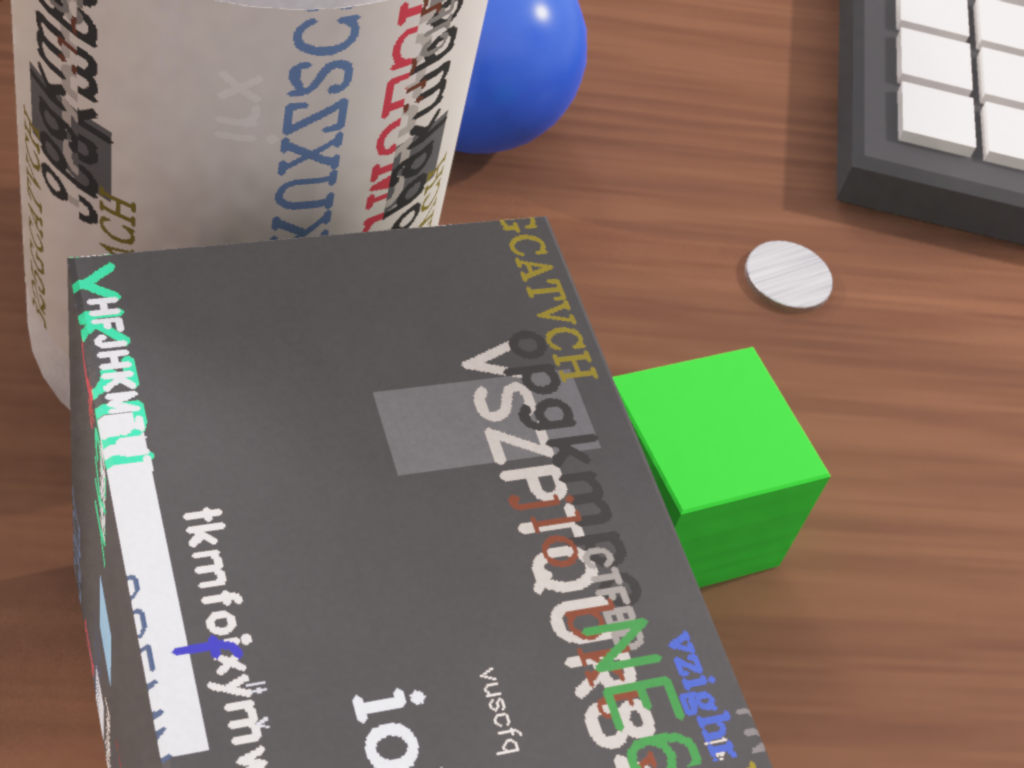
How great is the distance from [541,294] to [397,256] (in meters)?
0.020

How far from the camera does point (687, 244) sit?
34.9cm

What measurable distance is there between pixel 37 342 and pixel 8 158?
5.2 centimetres

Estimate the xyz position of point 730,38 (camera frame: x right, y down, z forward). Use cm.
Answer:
(5.1, -8.1, 39.4)

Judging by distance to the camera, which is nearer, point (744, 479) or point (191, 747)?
point (191, 747)

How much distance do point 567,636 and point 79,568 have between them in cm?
9.9

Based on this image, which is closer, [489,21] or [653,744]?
[653,744]

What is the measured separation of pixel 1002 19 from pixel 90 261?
250 millimetres

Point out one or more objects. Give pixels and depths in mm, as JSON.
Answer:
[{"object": "coin", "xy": [788, 276], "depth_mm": 346}]

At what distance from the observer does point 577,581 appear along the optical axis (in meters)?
0.202

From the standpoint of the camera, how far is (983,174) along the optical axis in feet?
1.178

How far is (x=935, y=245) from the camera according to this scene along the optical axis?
36.3cm

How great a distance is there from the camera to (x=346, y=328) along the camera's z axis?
21.9 centimetres

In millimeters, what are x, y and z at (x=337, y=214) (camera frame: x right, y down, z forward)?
(-26, -25, 249)

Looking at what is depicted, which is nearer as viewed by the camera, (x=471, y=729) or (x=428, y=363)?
(x=471, y=729)

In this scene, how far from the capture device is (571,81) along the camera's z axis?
0.335m

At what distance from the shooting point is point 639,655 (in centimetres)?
19.7

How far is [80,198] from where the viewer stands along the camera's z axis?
0.251 meters
